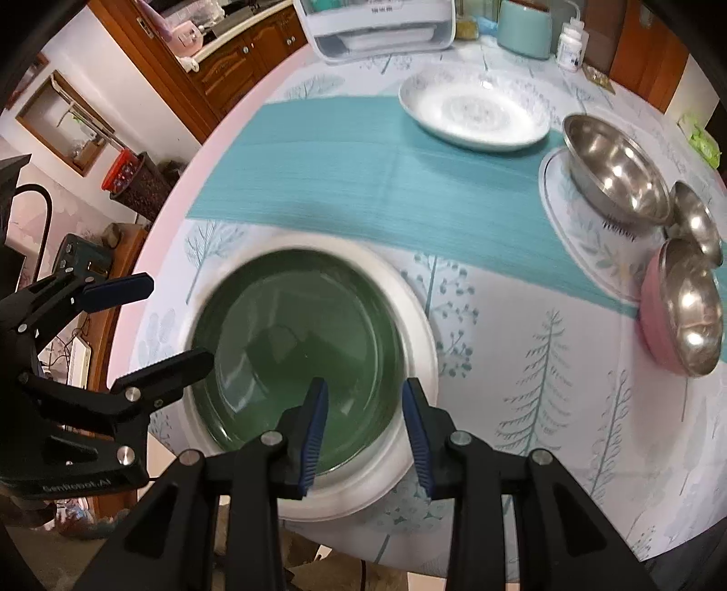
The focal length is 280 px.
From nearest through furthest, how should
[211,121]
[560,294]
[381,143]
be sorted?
[560,294], [381,143], [211,121]

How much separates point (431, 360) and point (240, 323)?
0.515 ft

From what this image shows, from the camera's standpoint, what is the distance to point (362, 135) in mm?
264

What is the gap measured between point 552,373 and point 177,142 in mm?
1529

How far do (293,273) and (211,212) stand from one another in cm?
16.1

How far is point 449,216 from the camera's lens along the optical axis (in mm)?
219

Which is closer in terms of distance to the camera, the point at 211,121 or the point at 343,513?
the point at 343,513

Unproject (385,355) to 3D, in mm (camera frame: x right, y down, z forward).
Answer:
(14, 28, 186)

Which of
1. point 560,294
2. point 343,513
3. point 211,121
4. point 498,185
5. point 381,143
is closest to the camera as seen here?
point 343,513

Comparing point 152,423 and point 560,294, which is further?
point 152,423

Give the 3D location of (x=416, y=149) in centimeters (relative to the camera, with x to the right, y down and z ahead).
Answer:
(5.3, -16.8, 24.6)

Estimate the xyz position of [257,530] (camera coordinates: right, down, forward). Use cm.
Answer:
(-2.4, 4.8, 4.4)

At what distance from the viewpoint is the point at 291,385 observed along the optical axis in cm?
19.8

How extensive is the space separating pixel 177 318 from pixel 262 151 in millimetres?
223

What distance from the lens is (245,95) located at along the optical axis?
3.308 feet

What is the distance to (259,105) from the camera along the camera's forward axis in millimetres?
333

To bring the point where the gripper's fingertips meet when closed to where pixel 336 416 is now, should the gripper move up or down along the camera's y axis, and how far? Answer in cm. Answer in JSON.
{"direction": "down", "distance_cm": 3.6}

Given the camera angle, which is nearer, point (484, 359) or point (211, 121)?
point (484, 359)

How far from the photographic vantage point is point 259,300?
221mm

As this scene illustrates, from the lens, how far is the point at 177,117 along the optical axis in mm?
754

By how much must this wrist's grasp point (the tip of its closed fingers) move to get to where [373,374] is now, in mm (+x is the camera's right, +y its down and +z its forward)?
(5, 6, 58)

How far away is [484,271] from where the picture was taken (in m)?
0.202

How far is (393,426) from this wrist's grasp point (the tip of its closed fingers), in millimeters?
59

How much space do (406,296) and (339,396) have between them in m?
0.084

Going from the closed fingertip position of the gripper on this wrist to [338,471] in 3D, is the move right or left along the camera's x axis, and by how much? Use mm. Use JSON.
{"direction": "left", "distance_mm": 20}

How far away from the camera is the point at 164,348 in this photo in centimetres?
24.0

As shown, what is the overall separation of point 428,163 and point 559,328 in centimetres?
19.1
